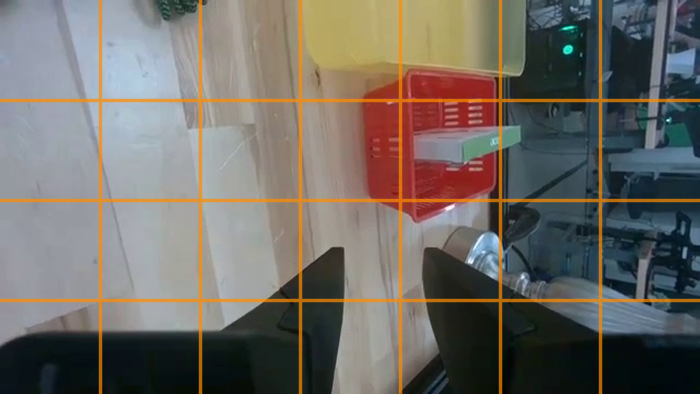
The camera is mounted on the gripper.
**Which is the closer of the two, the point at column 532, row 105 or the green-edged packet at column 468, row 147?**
The green-edged packet at column 468, row 147

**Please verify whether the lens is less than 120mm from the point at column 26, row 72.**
No

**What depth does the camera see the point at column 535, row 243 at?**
3392mm

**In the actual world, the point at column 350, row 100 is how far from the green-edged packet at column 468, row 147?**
101mm

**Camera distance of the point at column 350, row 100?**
290mm

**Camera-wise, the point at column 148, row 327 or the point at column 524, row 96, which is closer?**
The point at column 148, row 327

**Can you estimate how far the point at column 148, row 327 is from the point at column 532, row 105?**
3043mm

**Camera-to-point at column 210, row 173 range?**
211mm

